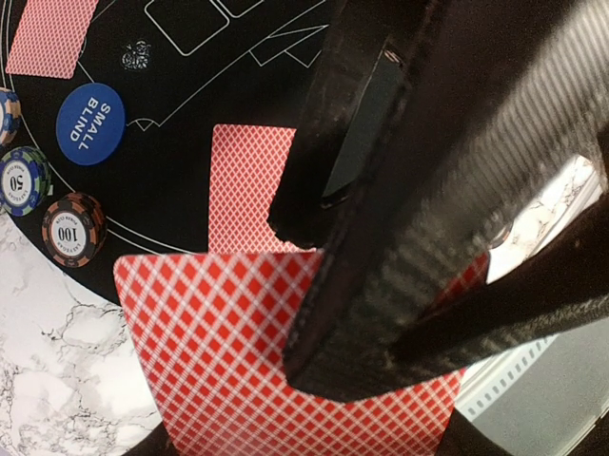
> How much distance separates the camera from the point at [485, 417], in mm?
277 mm
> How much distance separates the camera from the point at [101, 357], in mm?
190 mm
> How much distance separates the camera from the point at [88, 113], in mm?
145 mm
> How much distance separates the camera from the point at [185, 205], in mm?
172 mm
